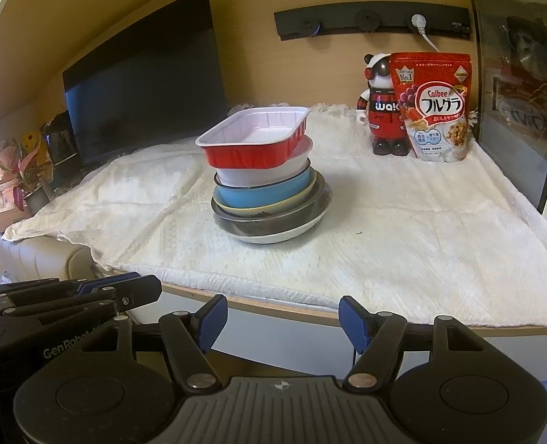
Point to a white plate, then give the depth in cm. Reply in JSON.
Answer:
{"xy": [271, 237], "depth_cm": 36.4}

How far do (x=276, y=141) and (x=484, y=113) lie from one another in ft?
1.727

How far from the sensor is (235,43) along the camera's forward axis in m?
0.655

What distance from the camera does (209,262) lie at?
0.381 m

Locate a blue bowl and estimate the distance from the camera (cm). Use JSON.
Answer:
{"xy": [268, 191], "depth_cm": 34.2}

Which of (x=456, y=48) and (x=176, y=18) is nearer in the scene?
(x=456, y=48)

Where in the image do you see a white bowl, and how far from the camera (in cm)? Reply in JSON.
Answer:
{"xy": [264, 173], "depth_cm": 32.6}

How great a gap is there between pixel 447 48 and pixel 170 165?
30.22 inches

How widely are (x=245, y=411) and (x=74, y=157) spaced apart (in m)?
1.223

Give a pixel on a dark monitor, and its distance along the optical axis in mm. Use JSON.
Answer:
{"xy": [143, 94], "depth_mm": 694}

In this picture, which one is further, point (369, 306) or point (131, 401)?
point (369, 306)

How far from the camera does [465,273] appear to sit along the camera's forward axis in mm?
268

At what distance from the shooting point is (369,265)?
0.321 m

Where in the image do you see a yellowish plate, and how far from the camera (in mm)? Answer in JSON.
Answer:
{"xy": [242, 212], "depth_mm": 357}

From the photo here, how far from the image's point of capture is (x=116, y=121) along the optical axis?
768 mm

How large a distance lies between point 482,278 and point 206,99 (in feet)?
2.290

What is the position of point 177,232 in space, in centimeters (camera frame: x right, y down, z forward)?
(-17.0, 1.7, 46.9)

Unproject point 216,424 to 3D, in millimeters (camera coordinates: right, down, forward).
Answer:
(-11, 37, 40)

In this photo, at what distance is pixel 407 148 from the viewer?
574 mm

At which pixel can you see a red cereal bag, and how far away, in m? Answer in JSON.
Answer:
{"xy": [434, 105], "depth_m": 0.475}

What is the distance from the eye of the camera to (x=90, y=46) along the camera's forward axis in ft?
2.497

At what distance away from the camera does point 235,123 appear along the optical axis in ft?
1.293

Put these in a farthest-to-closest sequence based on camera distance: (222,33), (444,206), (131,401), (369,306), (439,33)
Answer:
(222,33)
(439,33)
(444,206)
(369,306)
(131,401)
